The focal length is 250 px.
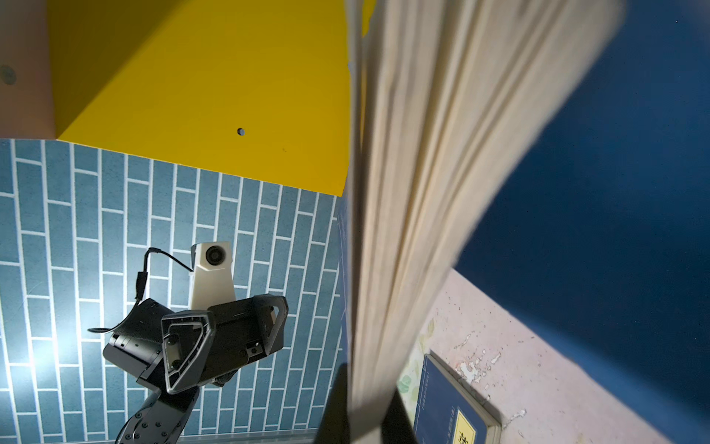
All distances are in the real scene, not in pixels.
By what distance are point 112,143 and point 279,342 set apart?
0.22 meters

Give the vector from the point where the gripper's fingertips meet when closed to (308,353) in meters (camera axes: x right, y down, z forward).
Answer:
(-0.143, 0.258, 0.587)

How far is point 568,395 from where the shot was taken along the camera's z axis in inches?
7.59

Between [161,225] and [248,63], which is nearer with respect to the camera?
[248,63]

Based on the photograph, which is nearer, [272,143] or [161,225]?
[272,143]

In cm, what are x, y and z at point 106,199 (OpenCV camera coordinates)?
(-49.6, -6.0, 48.8)

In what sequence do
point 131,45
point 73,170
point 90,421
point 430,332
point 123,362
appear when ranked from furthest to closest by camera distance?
point 90,421, point 73,170, point 430,332, point 123,362, point 131,45

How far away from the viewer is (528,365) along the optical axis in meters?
0.23

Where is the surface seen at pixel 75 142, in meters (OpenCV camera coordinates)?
(-0.222, -0.066, 0.195)

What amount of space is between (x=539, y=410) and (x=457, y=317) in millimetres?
121

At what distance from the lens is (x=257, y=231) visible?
56.9 cm

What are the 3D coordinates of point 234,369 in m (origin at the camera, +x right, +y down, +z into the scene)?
(-0.133, 0.135, 0.264)

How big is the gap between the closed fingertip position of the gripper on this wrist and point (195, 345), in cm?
20.0

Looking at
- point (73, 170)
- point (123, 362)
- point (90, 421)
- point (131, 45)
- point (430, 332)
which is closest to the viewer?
point (131, 45)

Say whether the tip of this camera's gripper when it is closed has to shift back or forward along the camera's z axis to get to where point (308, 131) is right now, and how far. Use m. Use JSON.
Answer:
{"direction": "forward", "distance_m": 0.136}

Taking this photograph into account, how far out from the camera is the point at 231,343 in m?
0.27

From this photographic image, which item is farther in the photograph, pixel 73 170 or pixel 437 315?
pixel 73 170

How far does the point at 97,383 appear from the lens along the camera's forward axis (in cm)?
57.3

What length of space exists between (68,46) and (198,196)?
14.71 inches

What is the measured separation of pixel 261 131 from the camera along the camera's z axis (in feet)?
0.73

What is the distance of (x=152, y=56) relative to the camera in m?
0.19

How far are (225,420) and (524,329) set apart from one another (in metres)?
0.79

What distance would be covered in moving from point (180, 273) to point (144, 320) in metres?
0.31

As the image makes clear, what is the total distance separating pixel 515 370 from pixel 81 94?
0.42m

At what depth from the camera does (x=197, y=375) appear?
21.9cm

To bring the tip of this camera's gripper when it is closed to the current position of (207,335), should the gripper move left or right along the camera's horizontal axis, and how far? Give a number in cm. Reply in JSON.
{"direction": "left", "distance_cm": 13.4}

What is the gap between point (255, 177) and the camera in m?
0.23
